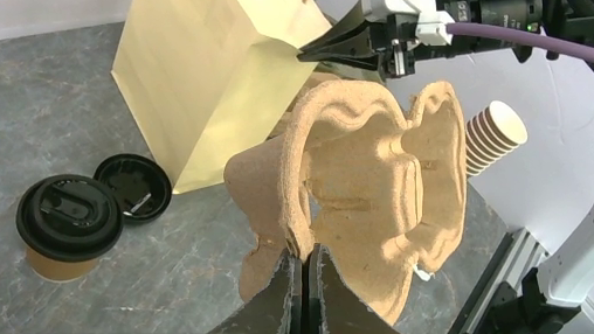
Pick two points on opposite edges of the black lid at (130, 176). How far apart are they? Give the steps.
Actual size ≈ 8.8 cm
Edges: (115, 155), (158, 215)
Size in pixels = √((158 - 115)² + (215 - 155)²) = 74 px
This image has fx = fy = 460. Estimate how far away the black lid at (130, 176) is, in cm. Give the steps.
Depth = focal length · actual size / size in pixels = 460 · 8.8 / 74 = 54.7 cm
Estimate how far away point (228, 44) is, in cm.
44.1
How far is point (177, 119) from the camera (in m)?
0.544
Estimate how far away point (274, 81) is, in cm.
49.5
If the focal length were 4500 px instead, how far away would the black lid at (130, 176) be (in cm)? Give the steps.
Depth = focal length · actual size / size in pixels = 4500 · 8.8 / 74 = 535.1 cm
